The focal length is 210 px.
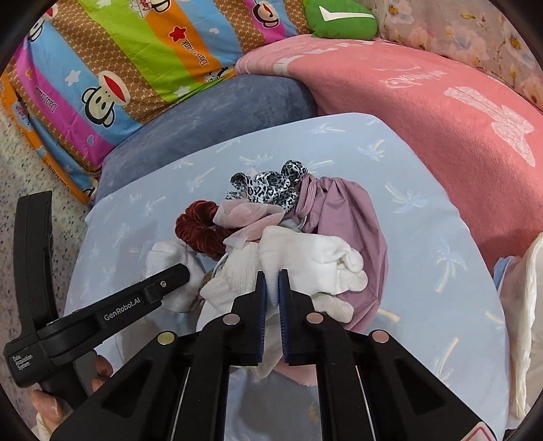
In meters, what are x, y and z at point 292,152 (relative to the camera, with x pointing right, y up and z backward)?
(0.027, 0.105, -0.278)

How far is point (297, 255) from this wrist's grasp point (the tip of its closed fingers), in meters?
0.024

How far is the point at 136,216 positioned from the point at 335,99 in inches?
19.41

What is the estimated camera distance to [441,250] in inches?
5.93

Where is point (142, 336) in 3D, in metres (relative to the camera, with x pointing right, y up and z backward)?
(-0.146, -0.121, -0.179)

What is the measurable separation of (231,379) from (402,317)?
0.487 ft

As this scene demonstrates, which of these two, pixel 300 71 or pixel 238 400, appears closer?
pixel 238 400

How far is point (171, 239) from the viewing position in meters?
0.246

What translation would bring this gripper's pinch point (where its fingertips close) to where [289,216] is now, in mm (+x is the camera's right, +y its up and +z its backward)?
(13, 47, -58)

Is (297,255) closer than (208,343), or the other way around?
(208,343)

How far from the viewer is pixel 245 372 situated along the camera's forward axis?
5.59 inches

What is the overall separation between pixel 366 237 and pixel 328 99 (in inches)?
17.27

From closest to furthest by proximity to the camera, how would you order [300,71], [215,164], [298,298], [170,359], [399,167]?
1. [170,359]
2. [298,298]
3. [399,167]
4. [215,164]
5. [300,71]

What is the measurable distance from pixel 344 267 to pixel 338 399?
0.345ft

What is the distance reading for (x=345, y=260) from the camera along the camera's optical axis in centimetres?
13.9

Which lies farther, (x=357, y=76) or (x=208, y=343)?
(x=357, y=76)

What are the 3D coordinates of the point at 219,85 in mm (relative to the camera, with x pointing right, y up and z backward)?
(-216, 577, -692)

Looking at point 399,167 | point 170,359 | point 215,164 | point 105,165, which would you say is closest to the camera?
point 170,359

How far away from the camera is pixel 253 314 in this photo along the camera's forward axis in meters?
0.084

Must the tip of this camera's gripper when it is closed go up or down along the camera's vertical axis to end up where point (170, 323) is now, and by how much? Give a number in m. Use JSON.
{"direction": "down", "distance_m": 0.061}

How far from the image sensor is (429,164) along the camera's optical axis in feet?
0.930

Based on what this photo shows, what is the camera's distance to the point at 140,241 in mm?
265

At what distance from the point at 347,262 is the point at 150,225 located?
0.898 ft

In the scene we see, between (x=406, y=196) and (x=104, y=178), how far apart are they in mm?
745

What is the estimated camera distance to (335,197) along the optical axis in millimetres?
176

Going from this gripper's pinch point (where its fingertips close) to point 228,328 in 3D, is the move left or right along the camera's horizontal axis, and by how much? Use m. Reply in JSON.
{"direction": "left", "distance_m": 0.018}

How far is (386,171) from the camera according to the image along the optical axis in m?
0.219
